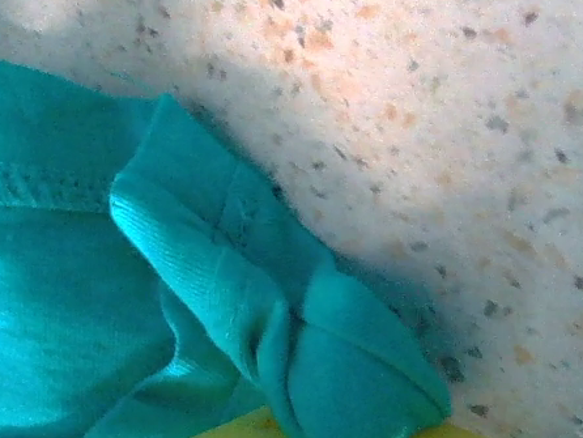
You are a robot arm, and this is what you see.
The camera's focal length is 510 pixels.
| the surface at column 51, row 296 z-depth (m) | 0.105 |
| nearest pick (the surface at column 547, row 228, the surface at column 127, row 413) | surface at column 547, row 228 |
| the surface at column 144, row 379 or the surface at column 507, row 208 farther away | surface at column 144, row 379 |
| camera range to the surface at column 165, row 237 (m) | 0.086 |
| the surface at column 501, row 38 camera depth (m) | 0.072 |
| Euclidean the surface at column 127, row 413–the surface at column 165, row 237 (m) | 0.040 |
| Distance (the surface at column 144, row 379, the surface at column 547, row 228) (m) | 0.080 |
